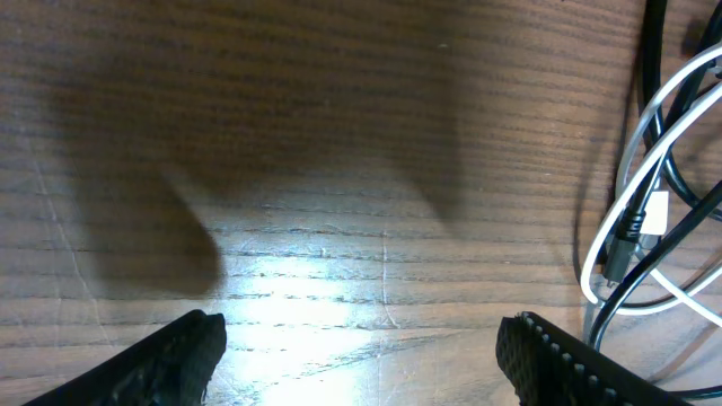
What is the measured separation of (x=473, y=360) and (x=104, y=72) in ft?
0.50

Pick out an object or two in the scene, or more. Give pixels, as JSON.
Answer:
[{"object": "white cable", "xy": [658, 211]}]

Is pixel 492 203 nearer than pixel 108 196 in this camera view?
No

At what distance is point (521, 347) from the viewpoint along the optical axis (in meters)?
0.09

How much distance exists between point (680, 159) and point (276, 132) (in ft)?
0.51

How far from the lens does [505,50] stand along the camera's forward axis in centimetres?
10.8

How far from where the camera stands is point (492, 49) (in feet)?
0.35

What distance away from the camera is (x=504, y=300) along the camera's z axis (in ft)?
0.46

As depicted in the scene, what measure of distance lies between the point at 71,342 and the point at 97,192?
0.04 m

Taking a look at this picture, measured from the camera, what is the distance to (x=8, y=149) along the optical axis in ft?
0.27

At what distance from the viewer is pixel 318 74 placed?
0.314ft

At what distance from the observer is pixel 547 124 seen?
0.393ft

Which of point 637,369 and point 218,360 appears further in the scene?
point 637,369

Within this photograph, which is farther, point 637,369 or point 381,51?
point 637,369

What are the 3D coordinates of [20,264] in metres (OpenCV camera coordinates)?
(-0.086, 0.015, 0.091)

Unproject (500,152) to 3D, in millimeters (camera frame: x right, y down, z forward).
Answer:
(44, -16, 118)

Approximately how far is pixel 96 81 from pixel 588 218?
6.29 inches

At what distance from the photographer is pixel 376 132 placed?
10.5 centimetres
